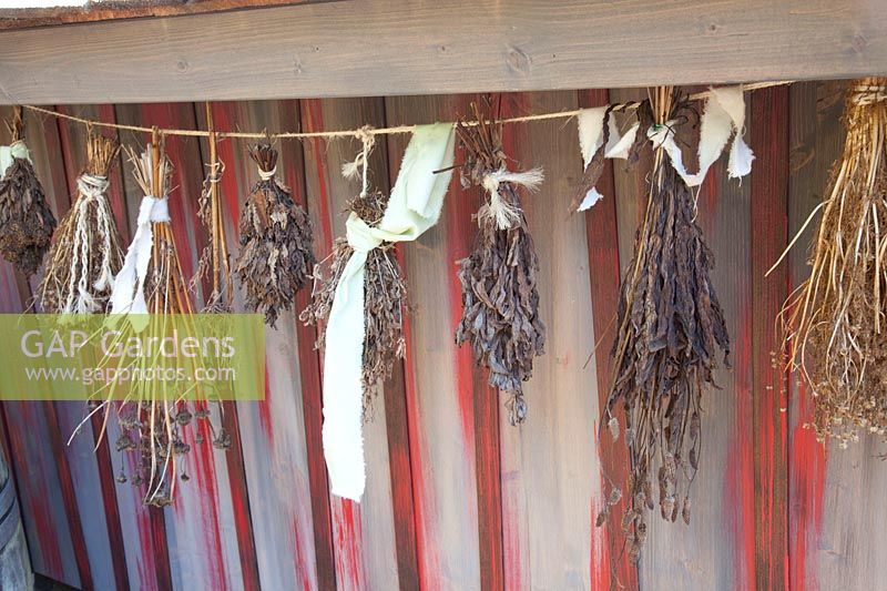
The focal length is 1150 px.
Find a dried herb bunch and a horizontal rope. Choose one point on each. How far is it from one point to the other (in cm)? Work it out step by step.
Dried herb bunch: at (664, 347), depth ≈ 175.7 cm
Horizontal rope: at (348, 135), depth ≈ 225.2 cm
Difference across the image ≈ 65.2 cm
Depth difference = 225.2 - 175.7 = 49.5 cm
Total distance = √(difference across the image² + depth difference²) = √(65.2² + 49.5²) = 81.9 cm
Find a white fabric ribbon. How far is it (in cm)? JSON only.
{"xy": [349, 299], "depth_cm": 202.2}
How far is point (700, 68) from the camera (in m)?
1.57
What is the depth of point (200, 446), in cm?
281.1
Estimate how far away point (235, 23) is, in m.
1.85
